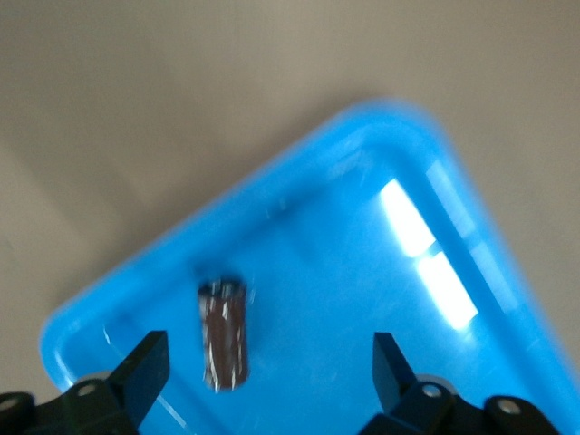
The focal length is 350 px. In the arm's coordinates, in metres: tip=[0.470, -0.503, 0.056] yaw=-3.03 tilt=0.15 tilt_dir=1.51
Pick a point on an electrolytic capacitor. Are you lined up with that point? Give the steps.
Electrolytic capacitor: pixel (225, 333)
Where the gripper would land: (278, 300)
Offset right in the picture ≈ -0.029 m
Offset up in the picture ≈ -0.010 m
Picture right, in the arm's axes = (cos(yaw), sin(yaw)) = (cos(-3.03), sin(-3.03)) = (-0.994, -0.111)
Picture up, in the arm's axes = (-sin(yaw), cos(yaw)) = (0.111, -0.994)
Move = offset right × picture right + offset up × picture up = -0.029 × (-0.994, -0.111) + (-0.010) × (0.111, -0.994) = (0.028, 0.013) m
New position = tip + move = (0.470, -0.503) + (0.028, 0.013) = (0.498, -0.490) m
Distance to move = √(0.028² + 0.013²) = 0.031 m
Lined up (within 0.02 m)? 0.031 ≥ 0.02, so no
